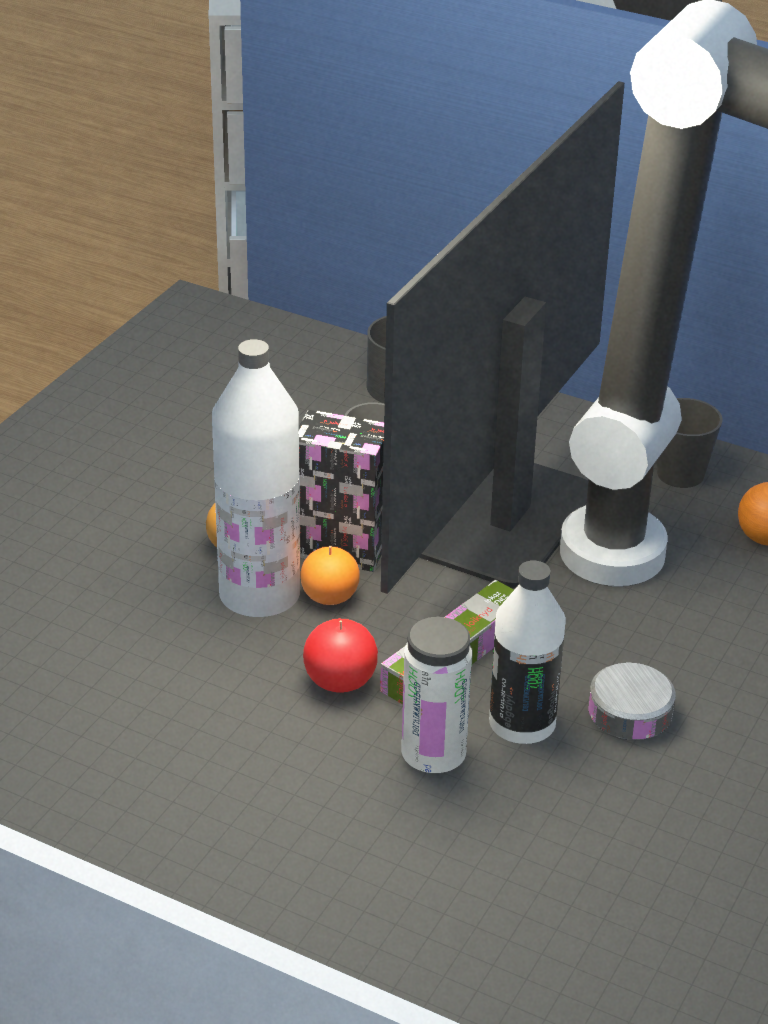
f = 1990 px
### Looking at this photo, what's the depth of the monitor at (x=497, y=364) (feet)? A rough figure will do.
7

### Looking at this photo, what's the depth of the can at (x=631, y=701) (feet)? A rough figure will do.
6

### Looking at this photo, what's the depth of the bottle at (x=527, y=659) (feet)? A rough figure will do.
6

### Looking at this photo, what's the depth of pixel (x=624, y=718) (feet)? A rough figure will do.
6

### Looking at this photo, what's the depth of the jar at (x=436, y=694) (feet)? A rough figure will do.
6

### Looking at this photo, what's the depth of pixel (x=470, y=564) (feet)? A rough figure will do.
7

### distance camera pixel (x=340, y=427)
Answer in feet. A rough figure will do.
7

